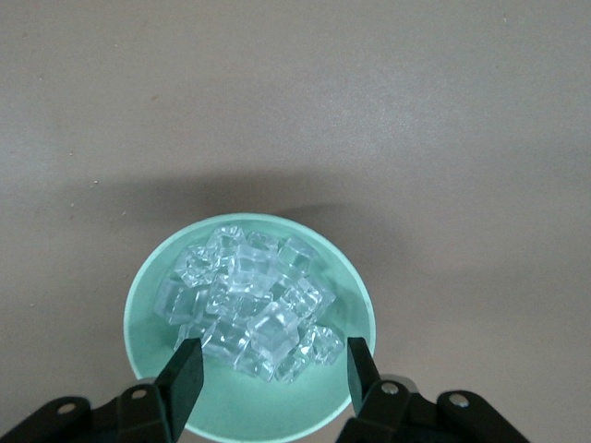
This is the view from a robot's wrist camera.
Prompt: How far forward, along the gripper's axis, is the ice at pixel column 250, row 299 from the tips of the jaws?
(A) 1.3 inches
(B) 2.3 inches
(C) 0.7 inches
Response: B

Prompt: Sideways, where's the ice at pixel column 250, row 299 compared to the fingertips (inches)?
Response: 0.7 inches left

